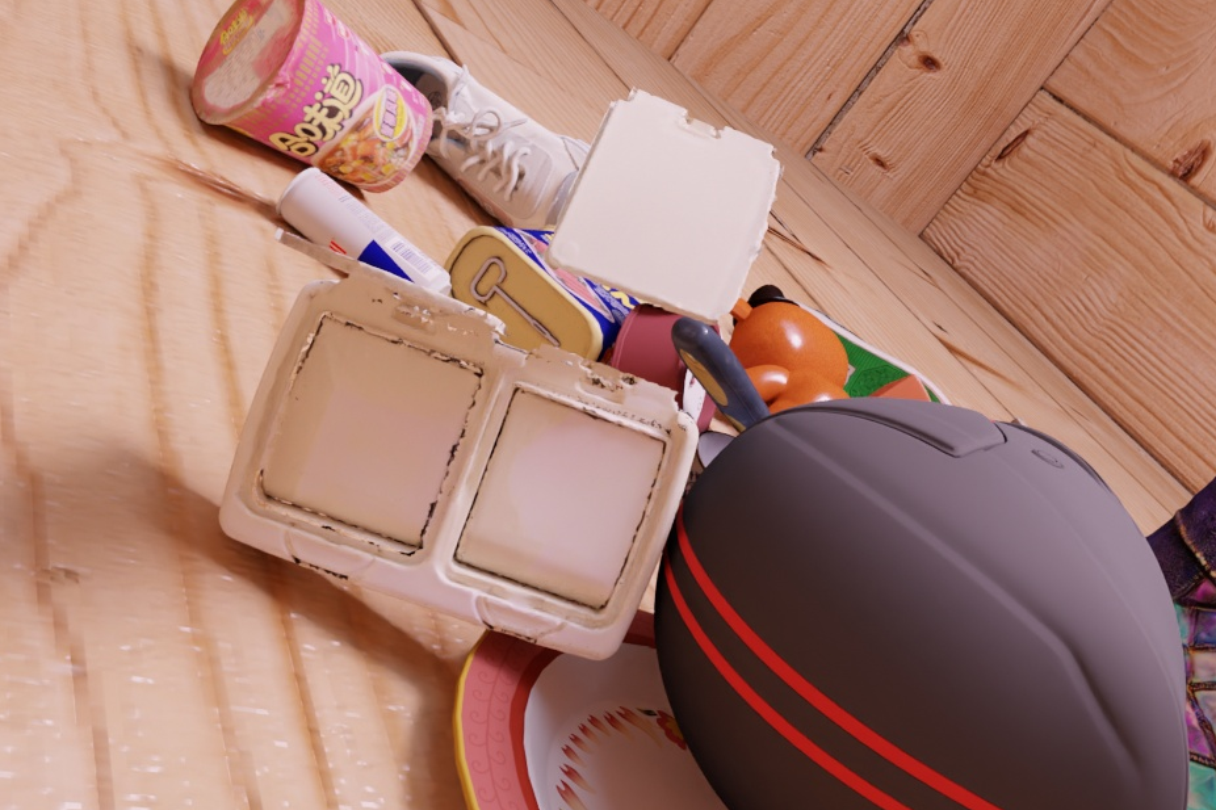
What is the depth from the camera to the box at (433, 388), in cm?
37.4
